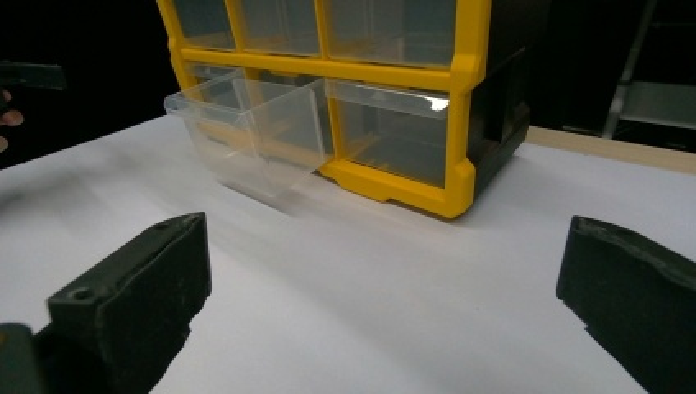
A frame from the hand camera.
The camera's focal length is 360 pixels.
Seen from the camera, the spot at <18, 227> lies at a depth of 36.6 centimetres.
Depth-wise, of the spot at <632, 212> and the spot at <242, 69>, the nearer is the spot at <632, 212>.
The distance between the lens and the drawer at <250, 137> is 28.2 centimetres.
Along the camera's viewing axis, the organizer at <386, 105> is 27.4 centimetres out.
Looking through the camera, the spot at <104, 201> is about 39.2 centimetres away.
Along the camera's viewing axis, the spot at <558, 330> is 20.2 centimetres out.
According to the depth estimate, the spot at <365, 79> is 28.1 centimetres from the camera.
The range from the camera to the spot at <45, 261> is 31.3 centimetres.
